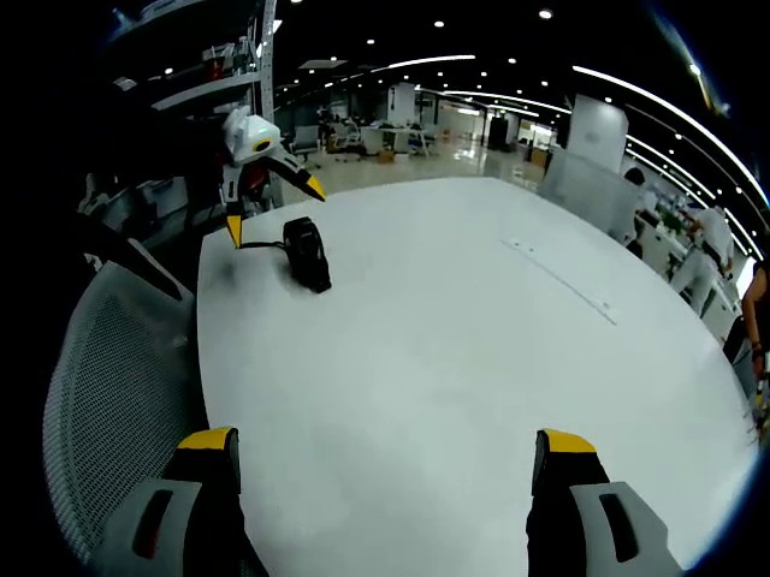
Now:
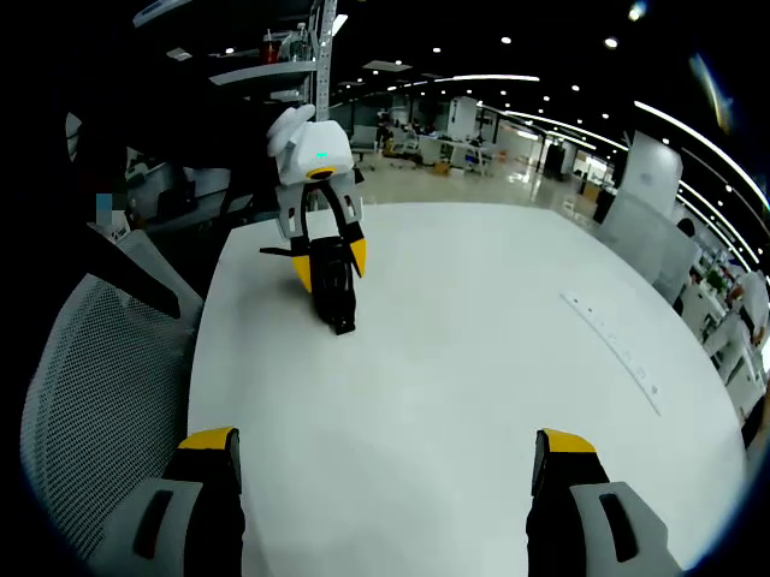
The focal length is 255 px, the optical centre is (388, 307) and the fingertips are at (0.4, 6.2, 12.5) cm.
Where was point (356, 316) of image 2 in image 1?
[330, 279]
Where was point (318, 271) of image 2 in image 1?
[293, 244]
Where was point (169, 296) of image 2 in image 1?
[169, 283]
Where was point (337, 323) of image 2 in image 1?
[316, 285]
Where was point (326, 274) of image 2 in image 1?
[300, 245]
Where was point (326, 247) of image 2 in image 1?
[296, 224]
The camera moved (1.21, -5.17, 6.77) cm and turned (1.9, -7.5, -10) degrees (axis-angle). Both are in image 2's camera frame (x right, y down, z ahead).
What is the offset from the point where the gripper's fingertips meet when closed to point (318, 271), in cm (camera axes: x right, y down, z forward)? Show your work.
Match in image 1: (293, 244)
Lens distortion: too large to triangulate
Depth ~ 27.4 cm
Right of the camera ~ -7.8 cm
Down from the camera ~ -4.0 cm
From the fingertips = (right, down, depth) - fingertips = (-7.8, -4.0, 27.4) - (0.4, 6.2, 12.5) = (-8.2, -10.2, 14.9) cm
If I closed now, would that point be between the fingertips? no
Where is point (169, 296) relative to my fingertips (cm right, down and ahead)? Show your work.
Match in image 1: (169, 283)
Lens distortion: too large to triangulate
Depth ~ 20.5 cm
Right of the camera ~ -24.3 cm
Down from the camera ~ -1.2 cm
From the fingertips = (right, down, depth) - fingertips = (-24.3, -1.2, 20.5) - (0.4, 6.2, 12.5) = (-24.7, -7.4, 8.0) cm
If I closed now, would that point be between the fingertips? no
